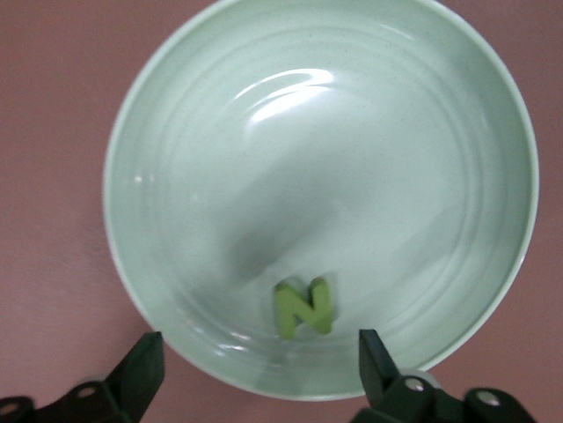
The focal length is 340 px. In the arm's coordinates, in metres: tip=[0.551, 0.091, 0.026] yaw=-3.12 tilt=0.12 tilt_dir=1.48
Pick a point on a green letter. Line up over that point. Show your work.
Green letter: at (292, 306)
Spot straight below the gripper: (264, 310)
Error right in the picture ≈ 0.016 m
Error up in the picture ≈ 0.005 m
Picture right, in the arm's axes = (cos(yaw), sin(yaw)) = (cos(-3.12), sin(-3.12)) = (-1.000, -0.022)
Picture up, in the arm's axes = (-sin(yaw), cos(yaw)) = (0.022, -1.000)
Move = error right × picture right + error up × picture up = 0.016 × (-1.000, -0.022) + 0.005 × (0.022, -1.000) = (-0.016, -0.005) m
New position = tip + move = (0.551, 0.091) + (-0.016, -0.005) = (0.535, 0.086) m
Distance to move = √((-0.016)² + (-0.005)²) = 0.017 m
Lined up to begin with (within 0.02 m)? 0.017 < 0.02, so yes
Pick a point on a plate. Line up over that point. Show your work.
Plate: at (343, 143)
Spot straight below the gripper: (264, 310)
Error right in the picture ≈ 0.042 m
Error up in the picture ≈ 0.090 m
Picture right, in the arm's axes = (cos(yaw), sin(yaw)) = (cos(-3.12), sin(-3.12)) = (-1.000, -0.022)
Picture up, in the arm's axes = (-sin(yaw), cos(yaw)) = (0.022, -1.000)
Move = error right × picture right + error up × picture up = 0.042 × (-1.000, -0.022) + 0.090 × (0.022, -1.000) = (-0.040, -0.091) m
New position = tip + move = (0.551, 0.091) + (-0.040, -0.091) = (0.511, 0.000) m
Distance to move = √((-0.040)² + (-0.091)²) = 0.099 m
Lined up to begin with (within 0.02 m)? 0.099 ≥ 0.02, so no
